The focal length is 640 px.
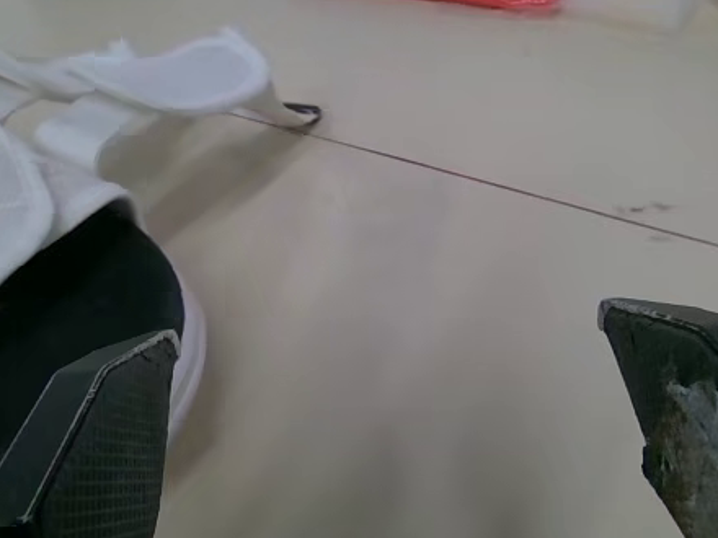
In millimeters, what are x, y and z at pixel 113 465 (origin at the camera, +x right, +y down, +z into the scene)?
(-29, 23, 73)

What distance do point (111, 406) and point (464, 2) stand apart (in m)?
0.458

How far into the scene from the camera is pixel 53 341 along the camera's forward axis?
163mm

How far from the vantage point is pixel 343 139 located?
0.324 meters

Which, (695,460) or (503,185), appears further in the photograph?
(503,185)

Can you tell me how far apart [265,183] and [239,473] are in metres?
0.150

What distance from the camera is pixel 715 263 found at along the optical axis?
0.812 ft

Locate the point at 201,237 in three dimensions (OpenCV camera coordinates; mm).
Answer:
(-66, -13, 263)

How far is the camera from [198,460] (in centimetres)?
18.2

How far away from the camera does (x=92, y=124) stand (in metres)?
0.220

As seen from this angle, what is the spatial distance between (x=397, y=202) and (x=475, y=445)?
5.00 inches

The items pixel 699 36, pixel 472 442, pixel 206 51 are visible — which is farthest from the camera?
pixel 699 36

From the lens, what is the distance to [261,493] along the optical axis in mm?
174

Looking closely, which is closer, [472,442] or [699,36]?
[472,442]

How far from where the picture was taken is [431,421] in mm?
191

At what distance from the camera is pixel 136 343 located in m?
0.090

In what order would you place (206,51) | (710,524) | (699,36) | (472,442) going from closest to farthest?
(710,524)
(472,442)
(206,51)
(699,36)

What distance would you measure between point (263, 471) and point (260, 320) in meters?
0.062

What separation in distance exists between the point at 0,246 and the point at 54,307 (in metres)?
0.023

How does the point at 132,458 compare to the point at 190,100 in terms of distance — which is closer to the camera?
the point at 132,458

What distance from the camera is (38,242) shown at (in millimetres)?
156

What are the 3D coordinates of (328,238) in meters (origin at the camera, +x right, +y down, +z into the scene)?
(-0.013, -0.012, 0.262)

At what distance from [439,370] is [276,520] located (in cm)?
7.1
